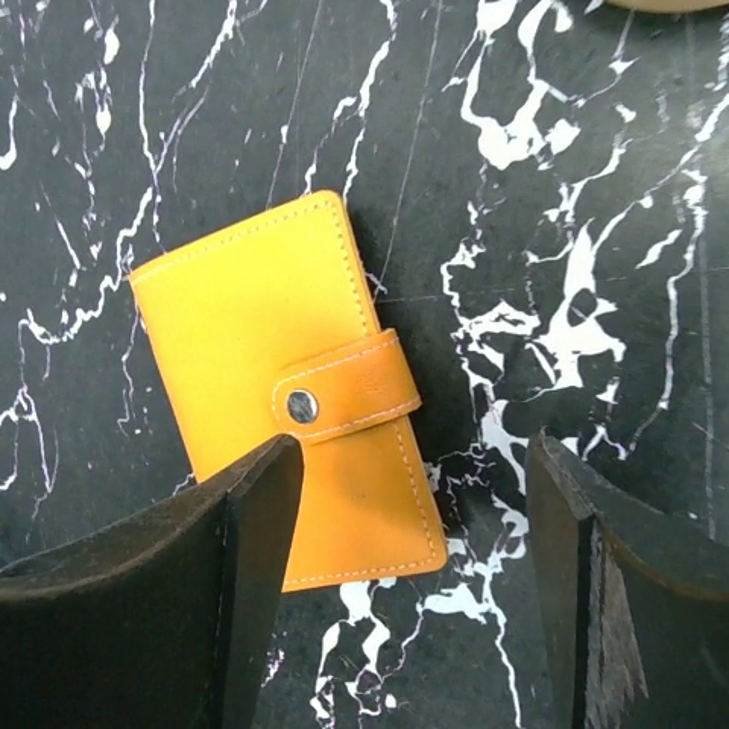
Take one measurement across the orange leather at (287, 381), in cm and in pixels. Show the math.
Real span ~ 10.3 cm
Opposite edges: (231, 227), (359, 579)
Apparent span = sqrt((359 - 231)**2 + (579 - 227)**2) = 375 px
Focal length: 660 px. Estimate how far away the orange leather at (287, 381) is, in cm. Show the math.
Depth = focal length * real span / apparent span = 660 * 10.3 / 375 = 18.1 cm
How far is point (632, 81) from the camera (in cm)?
15.1
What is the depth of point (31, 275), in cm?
23.3
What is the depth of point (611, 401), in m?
0.17
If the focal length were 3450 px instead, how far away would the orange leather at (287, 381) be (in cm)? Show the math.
Depth = focal length * real span / apparent span = 3450 * 10.3 / 375 = 94.8 cm
